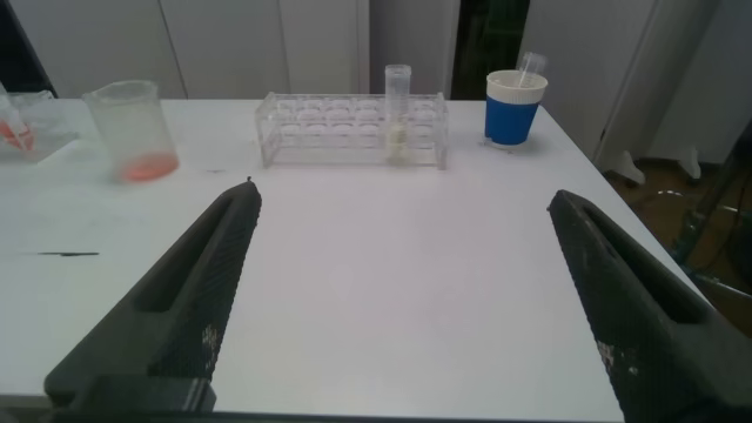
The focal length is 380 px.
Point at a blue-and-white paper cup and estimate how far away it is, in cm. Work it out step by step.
Position in the image: (512, 100)
Edges: (514, 145), (517, 71)
Apparent size = sqrt((517 - 514)^2 + (145 - 71)^2) = 74 px
True size: about 9.9 cm
Depth = focal length * true size / apparent size = 380 * 9.9 / 74 = 50.8 cm
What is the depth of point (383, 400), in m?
0.255
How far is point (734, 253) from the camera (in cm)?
126.5
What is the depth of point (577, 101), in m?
1.519
